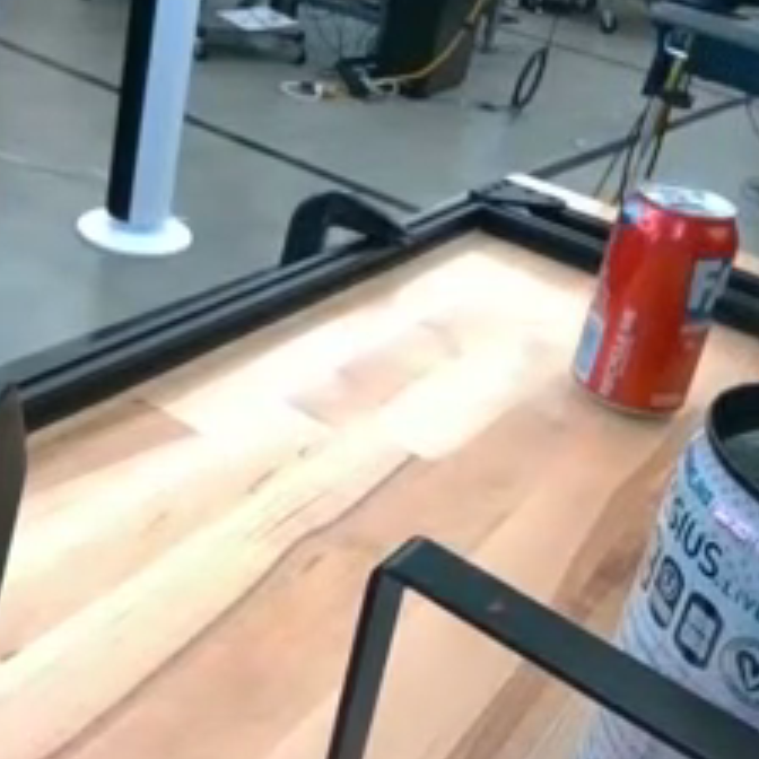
Would the robot find the can near x=672, y=245 too wide for its fingers, which open to 120 millimeters? (Y/N)
=> N
Must the can near x=672, y=245 go left or right to be in the horizontal centre of the picture?
=> Left
